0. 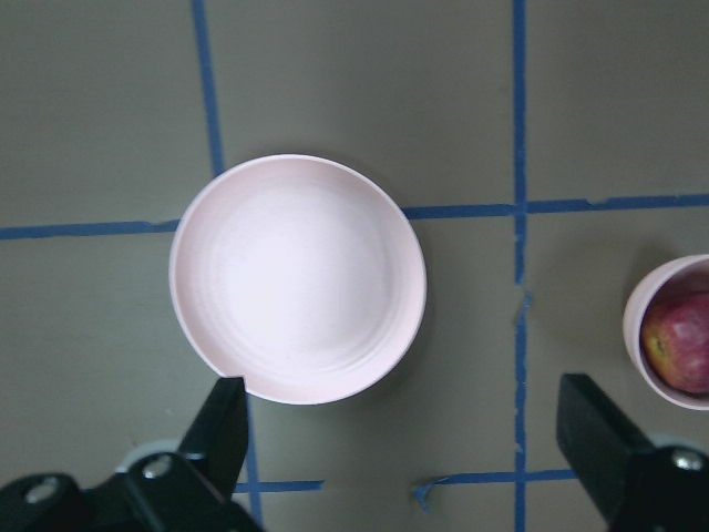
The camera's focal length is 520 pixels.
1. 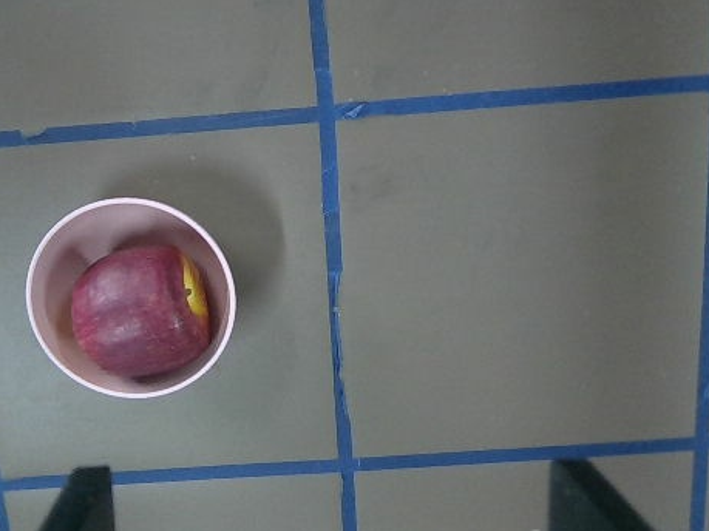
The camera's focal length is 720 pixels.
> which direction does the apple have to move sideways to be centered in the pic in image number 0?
left
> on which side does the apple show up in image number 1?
left
